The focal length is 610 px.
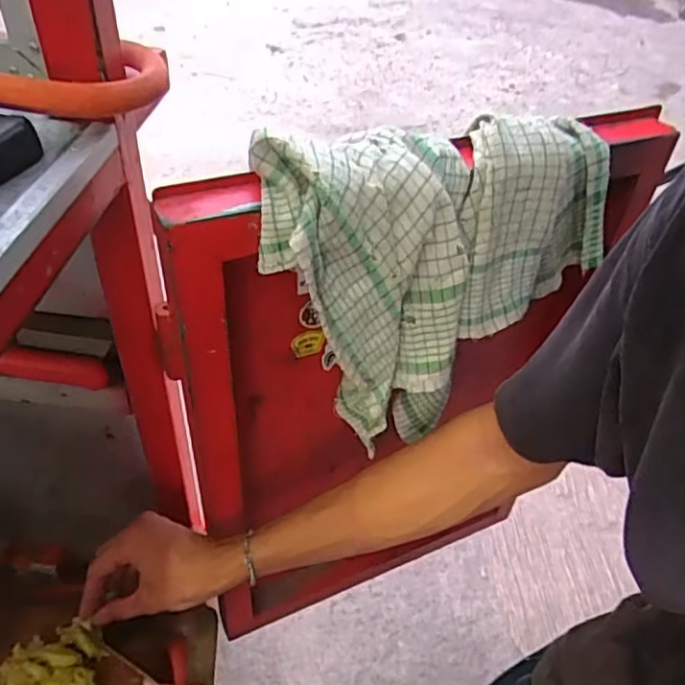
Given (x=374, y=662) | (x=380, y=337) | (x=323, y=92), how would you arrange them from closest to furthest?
(x=380, y=337)
(x=374, y=662)
(x=323, y=92)

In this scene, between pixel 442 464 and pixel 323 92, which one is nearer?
pixel 442 464

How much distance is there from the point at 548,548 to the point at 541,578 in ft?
0.208

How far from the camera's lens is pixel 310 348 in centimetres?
53.6

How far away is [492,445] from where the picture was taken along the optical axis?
469 mm

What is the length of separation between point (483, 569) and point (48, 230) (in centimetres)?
104.9

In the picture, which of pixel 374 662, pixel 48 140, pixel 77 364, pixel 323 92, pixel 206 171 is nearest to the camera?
pixel 48 140

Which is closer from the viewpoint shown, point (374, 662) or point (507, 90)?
point (374, 662)

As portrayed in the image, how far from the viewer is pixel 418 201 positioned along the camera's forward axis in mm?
414

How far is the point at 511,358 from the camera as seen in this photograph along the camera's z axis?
647 millimetres

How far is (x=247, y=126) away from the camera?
7.947 ft

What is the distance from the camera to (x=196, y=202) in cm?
38.4

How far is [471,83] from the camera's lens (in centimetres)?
254.2

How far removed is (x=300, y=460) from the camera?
2.103 ft

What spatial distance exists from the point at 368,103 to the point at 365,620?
1.973m

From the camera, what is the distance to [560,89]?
8.347ft

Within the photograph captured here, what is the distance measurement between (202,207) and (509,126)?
0.231m

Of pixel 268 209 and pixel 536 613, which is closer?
pixel 268 209

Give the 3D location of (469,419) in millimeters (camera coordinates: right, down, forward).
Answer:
(100, 61, 484)

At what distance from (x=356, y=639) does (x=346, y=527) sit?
645 millimetres

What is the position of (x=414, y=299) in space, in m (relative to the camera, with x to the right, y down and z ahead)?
(0.055, -0.033, 0.467)

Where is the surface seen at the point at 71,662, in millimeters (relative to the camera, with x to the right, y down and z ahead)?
(-235, 277, 530)

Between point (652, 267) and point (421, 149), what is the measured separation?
0.196m
